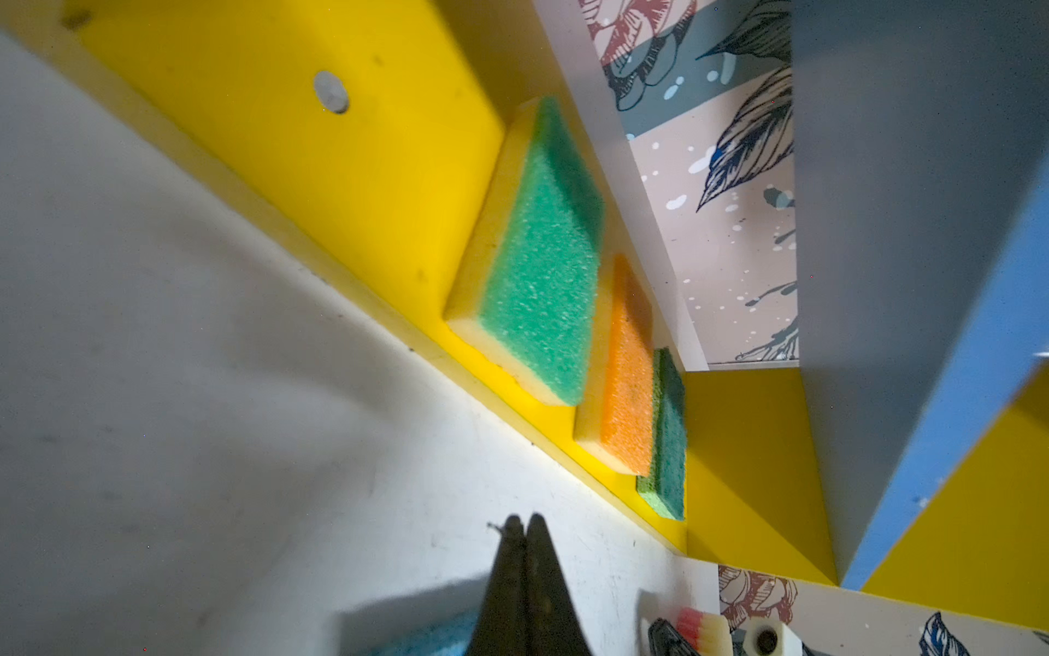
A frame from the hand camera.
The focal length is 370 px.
Q1. If two balls were rolled at equal speed straight from the camera, one to the orange sponge at (613, 417) and one to the green sponge at (519, 308), which object would be hit later, the green sponge at (519, 308) or the orange sponge at (613, 417)?
1: the orange sponge 2: the green sponge
A1. 1

Q2. Reading the photo row by row from the bottom, which of the orange sponge at (613, 417) or the green sponge at (519, 308) would you reach first?
1: the green sponge 2: the orange sponge
A2. 2

